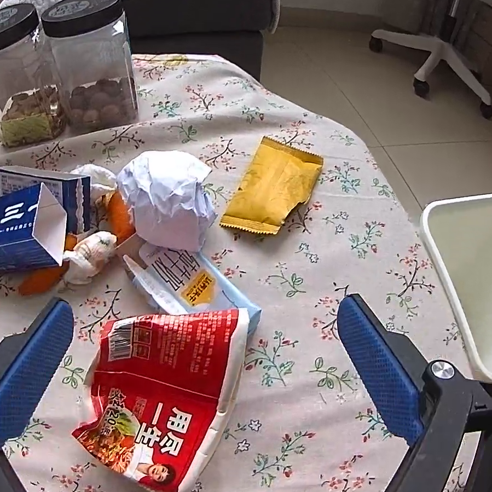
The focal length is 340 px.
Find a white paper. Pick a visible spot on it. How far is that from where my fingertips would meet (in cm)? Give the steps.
Where the fingertips would meet: pixel (204, 296), depth ≈ 13.1 cm
White paper: pixel (162, 190), depth ≈ 24.3 cm
Forward = object depth − fingertip depth = 24.3 − 13.1 = 11.2 cm
Right of the fingertips ≈ -3.1 cm
Down from the fingertips ≈ -4.8 cm
Straight-line distance = √(forward² + right² + down²) = √(11.2² + (-3.1)² + (-4.8)²) = 12.6 cm
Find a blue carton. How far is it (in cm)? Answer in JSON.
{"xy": [19, 230], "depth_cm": 24.1}
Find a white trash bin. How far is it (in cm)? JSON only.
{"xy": [484, 247], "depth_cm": 38.6}
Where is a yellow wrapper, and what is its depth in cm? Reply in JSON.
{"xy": [281, 178], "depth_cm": 32.5}
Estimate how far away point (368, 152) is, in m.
0.384
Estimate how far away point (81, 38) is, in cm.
29.9
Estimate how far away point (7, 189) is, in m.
0.294
